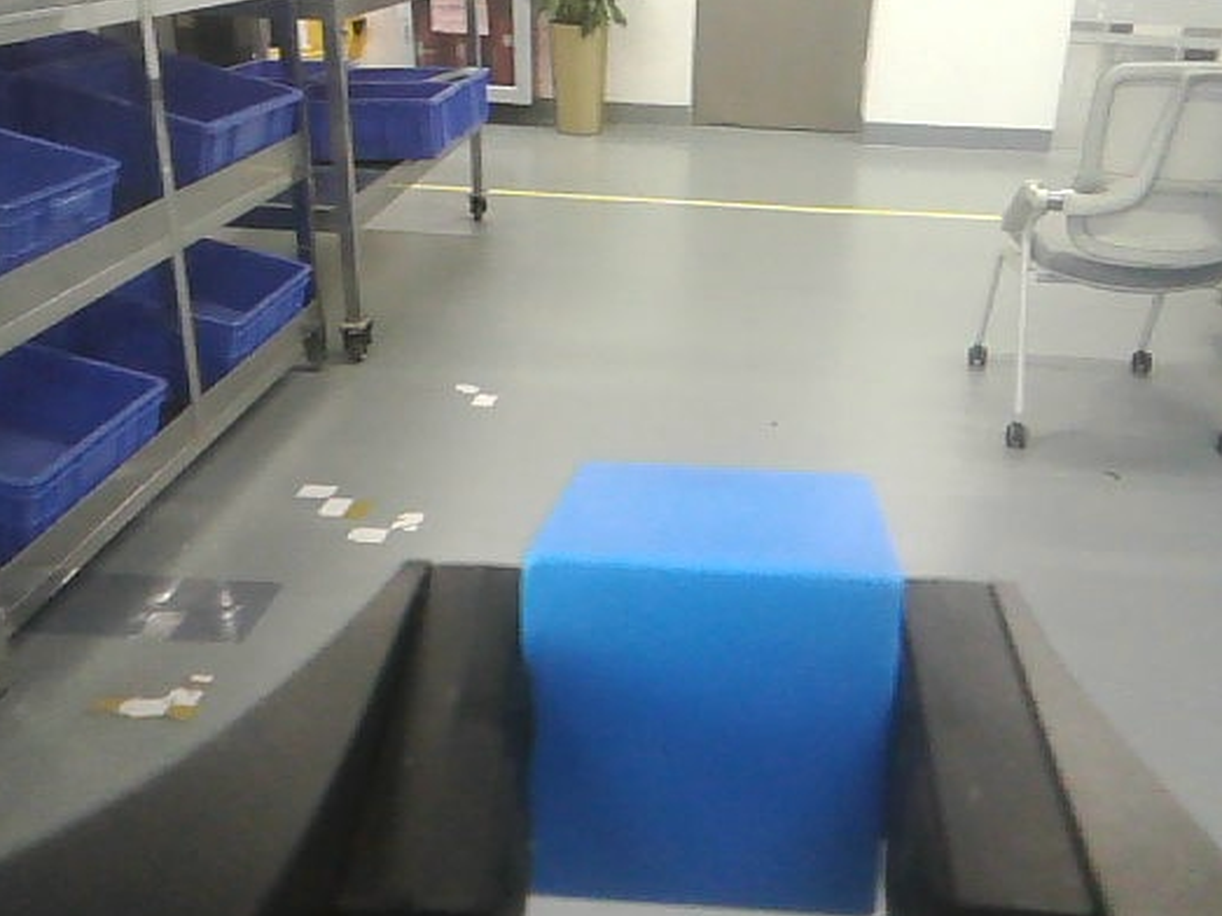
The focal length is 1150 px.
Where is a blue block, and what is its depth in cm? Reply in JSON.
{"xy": [711, 611], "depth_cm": 9.5}
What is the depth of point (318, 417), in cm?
255.9
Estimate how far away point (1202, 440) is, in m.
2.57
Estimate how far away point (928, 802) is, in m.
0.08
